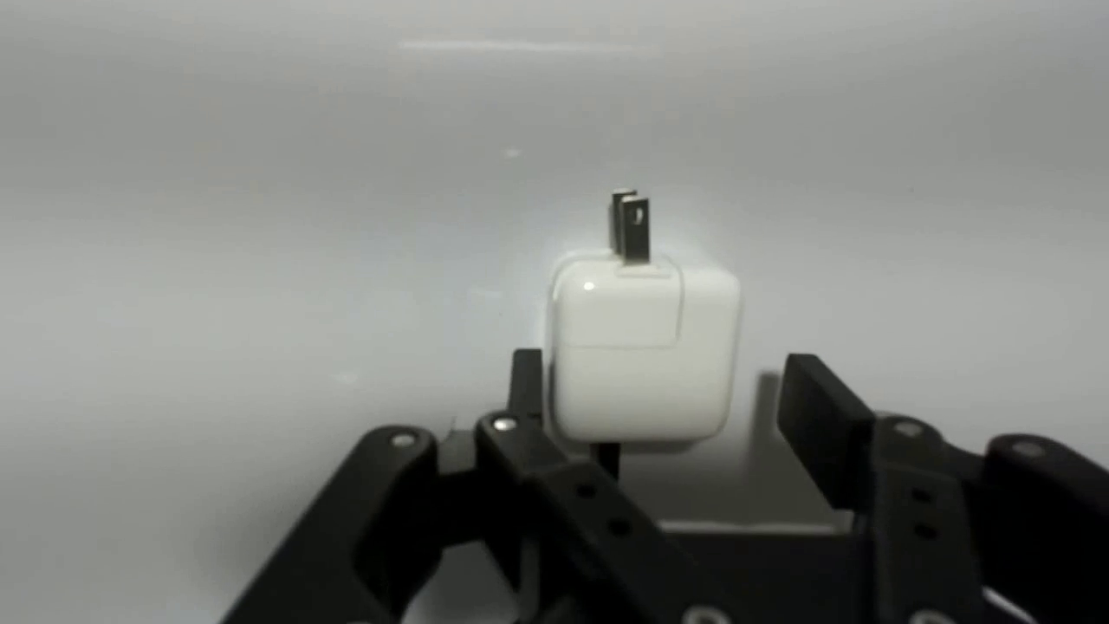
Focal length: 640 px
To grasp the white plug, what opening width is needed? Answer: 4.8 centimeters
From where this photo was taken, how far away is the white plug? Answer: 15.8 centimeters
